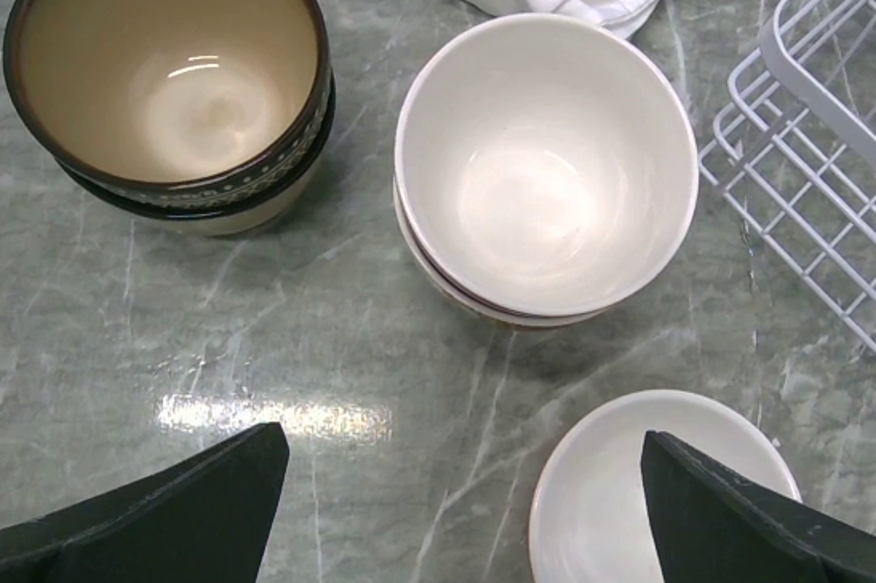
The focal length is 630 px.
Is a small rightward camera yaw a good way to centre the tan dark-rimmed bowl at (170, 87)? no
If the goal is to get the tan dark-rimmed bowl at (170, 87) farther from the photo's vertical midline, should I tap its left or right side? right
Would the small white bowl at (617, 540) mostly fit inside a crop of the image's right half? yes
